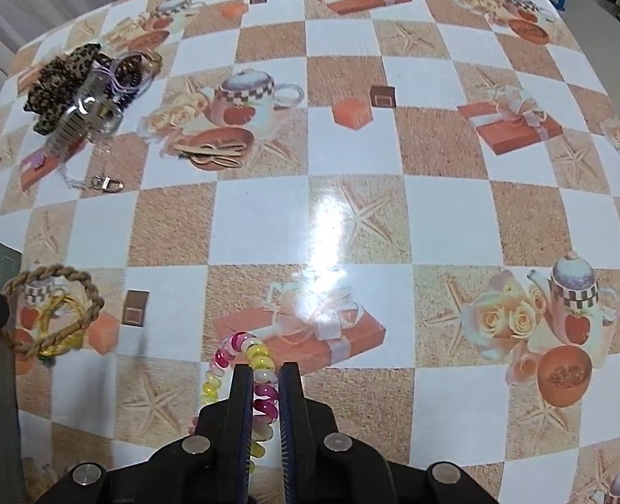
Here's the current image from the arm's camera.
Tell me which of the spot at pixel (431,265) and the spot at pixel (52,16) sits nearer to the lens. Format: JSON
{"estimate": "spot at pixel (431,265)"}

The spot at pixel (179,451) and the spot at pixel (243,98): which of them is farther from the lens? Format: JSON
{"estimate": "spot at pixel (243,98)"}

Compute the depth of the spot at pixel (295,109) in camera coordinates. Answer in inches. No need to be exact. Format: JSON
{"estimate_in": 11}

Is the spot at pixel (17,189) out past 20 inches from the camera? Format: JSON
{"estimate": false}

